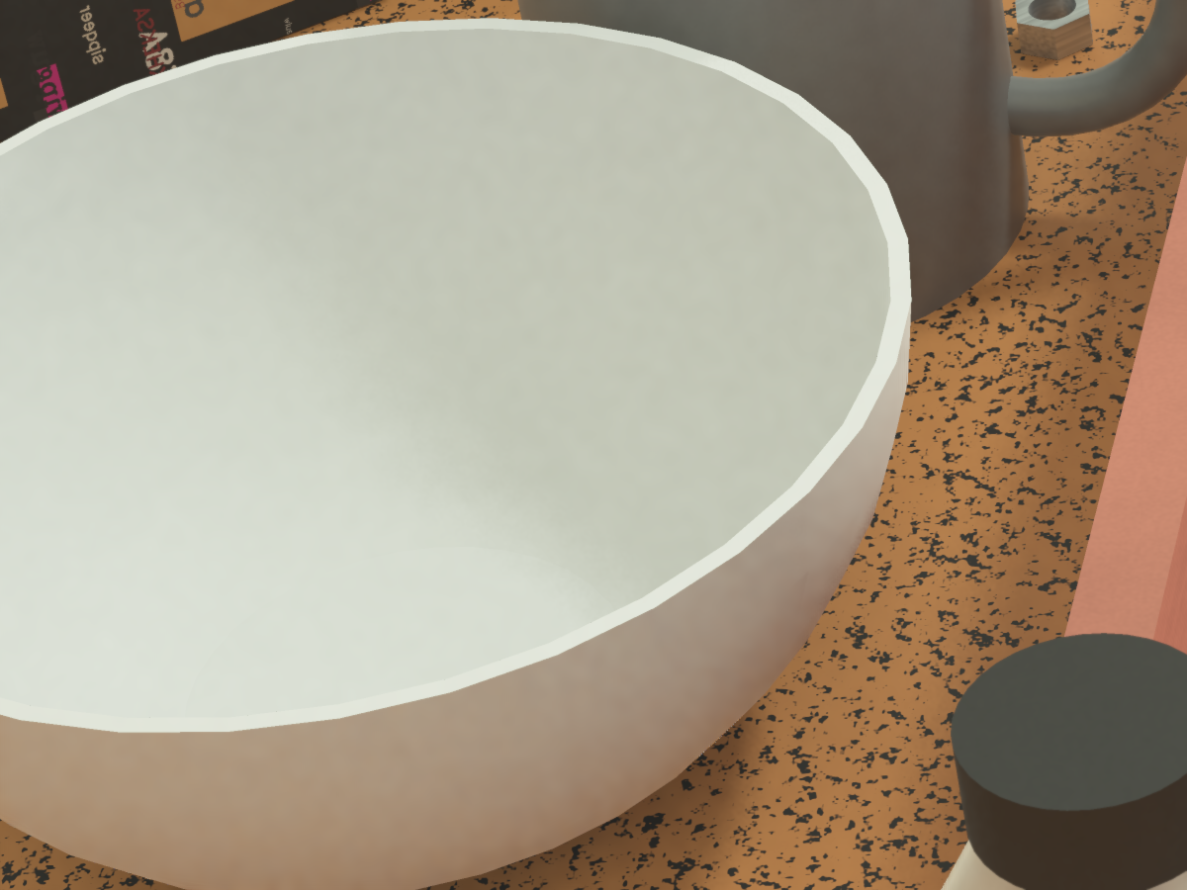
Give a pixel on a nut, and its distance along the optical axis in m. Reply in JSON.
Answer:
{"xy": [1053, 27], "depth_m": 0.917}

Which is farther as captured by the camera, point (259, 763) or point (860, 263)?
point (860, 263)

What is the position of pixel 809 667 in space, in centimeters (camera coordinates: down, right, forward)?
(3.4, 3.3, 79.7)

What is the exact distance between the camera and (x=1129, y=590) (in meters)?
0.680

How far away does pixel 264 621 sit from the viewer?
2.700 feet

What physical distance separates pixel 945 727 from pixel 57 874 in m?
0.136

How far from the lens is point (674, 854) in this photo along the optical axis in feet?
2.519

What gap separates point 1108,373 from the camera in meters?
0.845

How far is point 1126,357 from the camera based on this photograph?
2.779ft

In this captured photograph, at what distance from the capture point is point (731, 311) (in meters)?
0.816

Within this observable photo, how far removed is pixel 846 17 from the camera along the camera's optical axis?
0.828 metres

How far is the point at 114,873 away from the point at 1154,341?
7.14 inches

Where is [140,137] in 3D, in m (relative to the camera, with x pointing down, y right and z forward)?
(-0.049, -0.072, 0.833)

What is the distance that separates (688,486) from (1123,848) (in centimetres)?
25.9

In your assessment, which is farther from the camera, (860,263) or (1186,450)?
(860,263)

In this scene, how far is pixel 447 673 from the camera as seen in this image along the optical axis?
80.4 cm

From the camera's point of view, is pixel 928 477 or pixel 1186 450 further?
pixel 928 477

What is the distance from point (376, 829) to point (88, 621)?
118 millimetres
